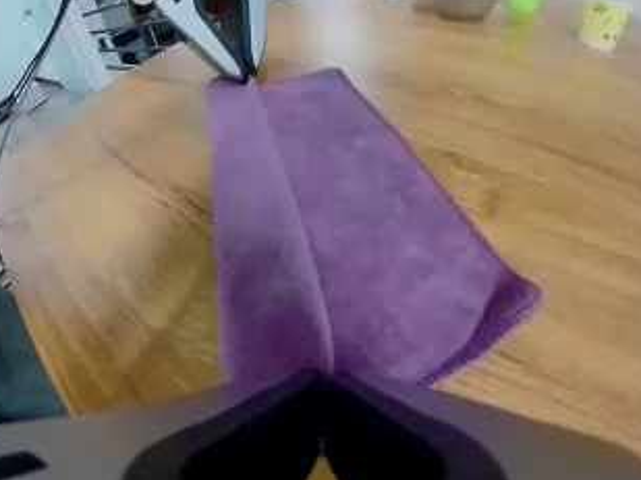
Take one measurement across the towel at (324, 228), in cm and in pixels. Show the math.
Actual span ≈ 14.8 cm
Edge pixels: (214, 233), (469, 222)
Span in pixels = √((469 - 214)² + (233 - 222)²) = 255 px
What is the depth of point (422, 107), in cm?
25.3
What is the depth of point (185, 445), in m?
0.05
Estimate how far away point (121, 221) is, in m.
0.21
